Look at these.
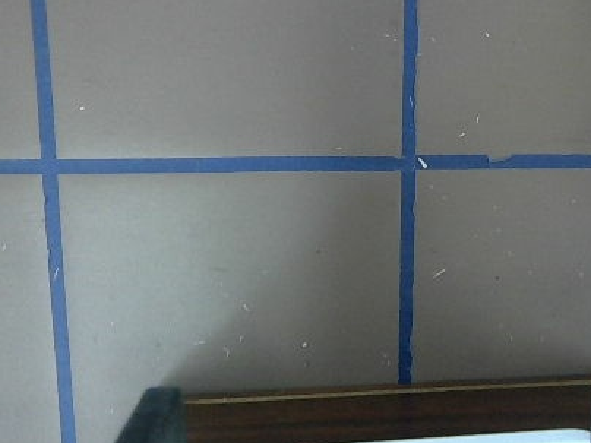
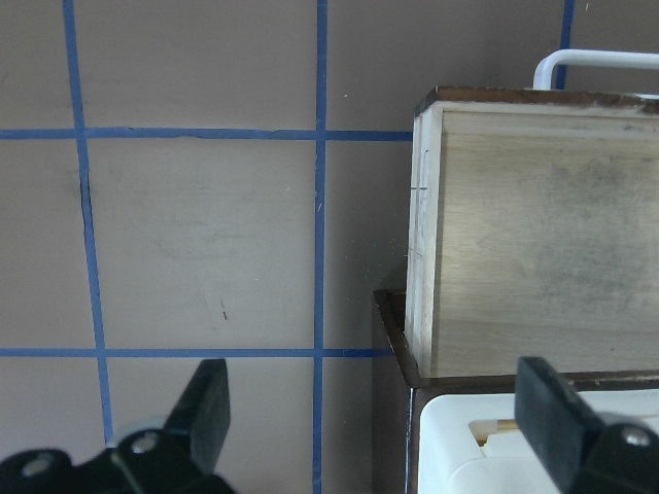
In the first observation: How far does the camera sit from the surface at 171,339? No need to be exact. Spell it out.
nineteen inches
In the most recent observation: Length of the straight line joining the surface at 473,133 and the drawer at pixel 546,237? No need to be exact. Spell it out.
four inches
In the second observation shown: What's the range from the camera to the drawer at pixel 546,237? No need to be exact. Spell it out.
fifteen inches
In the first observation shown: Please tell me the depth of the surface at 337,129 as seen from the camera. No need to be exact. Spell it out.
eighteen inches
